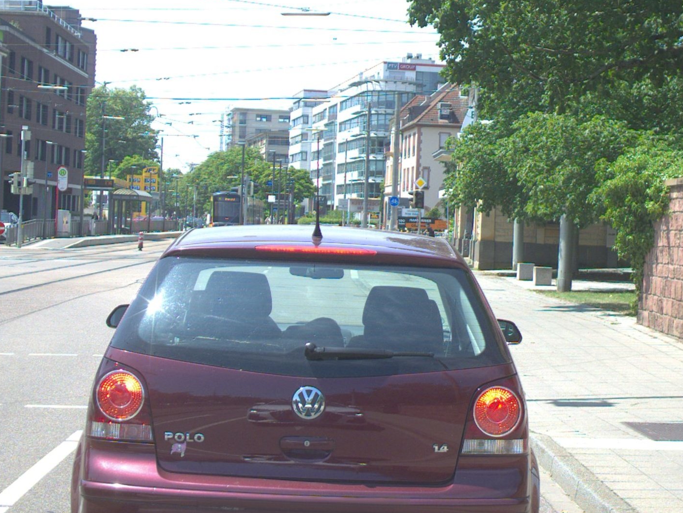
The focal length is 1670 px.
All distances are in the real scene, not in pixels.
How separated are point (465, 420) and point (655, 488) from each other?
4085 mm

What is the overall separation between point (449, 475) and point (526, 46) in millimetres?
21321

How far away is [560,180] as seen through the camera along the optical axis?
4315 centimetres

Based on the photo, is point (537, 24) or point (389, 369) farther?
point (537, 24)

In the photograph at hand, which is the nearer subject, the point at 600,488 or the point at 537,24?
the point at 600,488

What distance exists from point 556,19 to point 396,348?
21.9 metres

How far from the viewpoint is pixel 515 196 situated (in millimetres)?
52515

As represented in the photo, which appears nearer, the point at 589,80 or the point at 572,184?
the point at 589,80

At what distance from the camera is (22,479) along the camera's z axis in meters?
9.34

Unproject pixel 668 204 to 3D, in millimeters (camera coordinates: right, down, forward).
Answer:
(4286, -678, 21803)

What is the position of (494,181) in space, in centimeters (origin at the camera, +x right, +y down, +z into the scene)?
(489, -237, 5325)

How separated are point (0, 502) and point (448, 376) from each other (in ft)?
13.1

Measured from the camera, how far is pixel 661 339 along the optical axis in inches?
828

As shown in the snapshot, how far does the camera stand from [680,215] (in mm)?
21789

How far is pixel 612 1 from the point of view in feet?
85.9

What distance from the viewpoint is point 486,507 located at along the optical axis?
5420 mm

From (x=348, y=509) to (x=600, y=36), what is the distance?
2467 centimetres

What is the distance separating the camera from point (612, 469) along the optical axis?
32.6 feet

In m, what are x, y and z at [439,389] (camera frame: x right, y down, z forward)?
(0.32, 0.43, 5.44)

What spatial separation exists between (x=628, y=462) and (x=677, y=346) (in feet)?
33.6

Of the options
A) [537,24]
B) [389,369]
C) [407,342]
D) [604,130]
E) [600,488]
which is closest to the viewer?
[389,369]

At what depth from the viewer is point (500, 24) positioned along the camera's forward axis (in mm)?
26253

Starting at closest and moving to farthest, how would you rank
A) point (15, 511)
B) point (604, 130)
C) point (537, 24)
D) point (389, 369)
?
point (389, 369), point (15, 511), point (537, 24), point (604, 130)
